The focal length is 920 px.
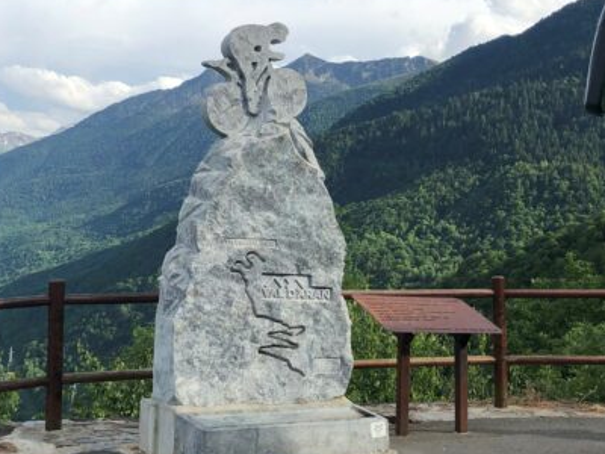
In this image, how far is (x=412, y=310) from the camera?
252 inches

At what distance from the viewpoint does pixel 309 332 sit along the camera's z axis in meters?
6.13

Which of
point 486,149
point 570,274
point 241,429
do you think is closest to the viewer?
point 241,429

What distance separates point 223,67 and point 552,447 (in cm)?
330

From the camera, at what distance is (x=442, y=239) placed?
186 feet

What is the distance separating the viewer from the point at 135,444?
242 inches

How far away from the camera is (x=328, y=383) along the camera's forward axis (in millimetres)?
6169

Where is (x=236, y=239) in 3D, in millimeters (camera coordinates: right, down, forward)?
(-430, 82, 5972)

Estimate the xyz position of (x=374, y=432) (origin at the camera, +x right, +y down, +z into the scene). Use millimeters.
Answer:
(441, 1270, 5802)

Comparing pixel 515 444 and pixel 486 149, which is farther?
pixel 486 149

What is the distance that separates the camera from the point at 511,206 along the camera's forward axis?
5926 cm

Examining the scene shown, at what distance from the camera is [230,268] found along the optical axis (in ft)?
19.5

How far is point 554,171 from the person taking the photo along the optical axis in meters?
62.9

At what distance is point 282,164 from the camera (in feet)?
20.2

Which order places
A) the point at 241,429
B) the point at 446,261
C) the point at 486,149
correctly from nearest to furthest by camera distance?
the point at 241,429
the point at 446,261
the point at 486,149

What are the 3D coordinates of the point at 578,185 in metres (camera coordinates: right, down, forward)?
(17.41, -2.66, 59.33)

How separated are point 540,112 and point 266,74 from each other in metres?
71.8

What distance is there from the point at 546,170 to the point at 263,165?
5975 centimetres

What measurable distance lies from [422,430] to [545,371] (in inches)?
343

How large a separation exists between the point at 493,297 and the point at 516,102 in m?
74.9

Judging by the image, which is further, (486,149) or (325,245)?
(486,149)

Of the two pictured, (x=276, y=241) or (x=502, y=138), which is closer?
(x=276, y=241)

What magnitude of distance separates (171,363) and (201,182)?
119 centimetres
